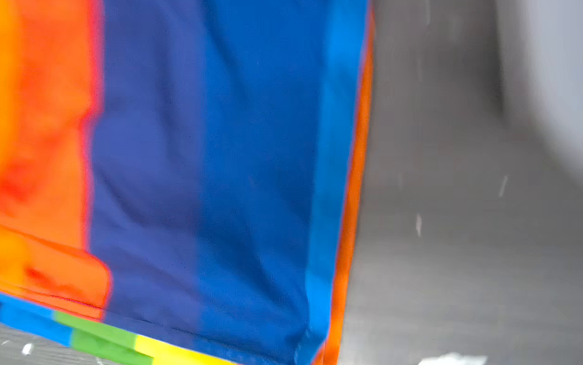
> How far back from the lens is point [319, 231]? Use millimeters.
around 182 mm
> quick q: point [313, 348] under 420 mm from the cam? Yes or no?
yes
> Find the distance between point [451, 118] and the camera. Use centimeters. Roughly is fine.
around 18 cm
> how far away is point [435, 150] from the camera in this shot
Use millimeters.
around 180 mm
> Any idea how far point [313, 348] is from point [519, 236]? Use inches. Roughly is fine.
around 5 in
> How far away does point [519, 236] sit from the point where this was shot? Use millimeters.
around 172 mm
